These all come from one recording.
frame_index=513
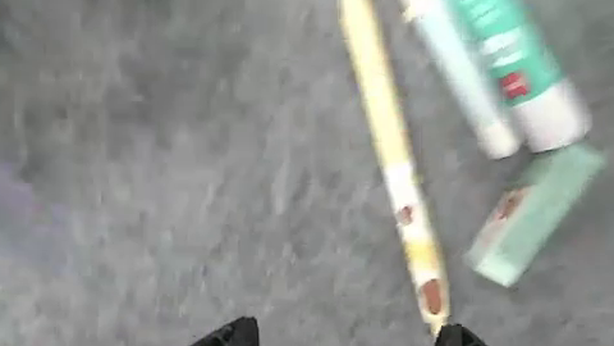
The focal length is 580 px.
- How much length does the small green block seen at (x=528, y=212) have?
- 6.1 cm
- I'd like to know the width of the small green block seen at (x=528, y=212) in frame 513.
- 2.3 cm
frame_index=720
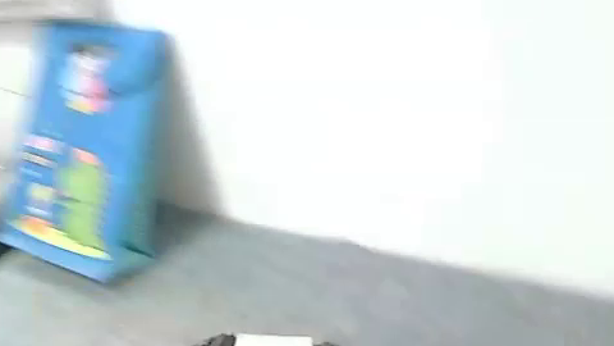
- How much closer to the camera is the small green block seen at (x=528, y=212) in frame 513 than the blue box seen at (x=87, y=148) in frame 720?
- 43.2 cm
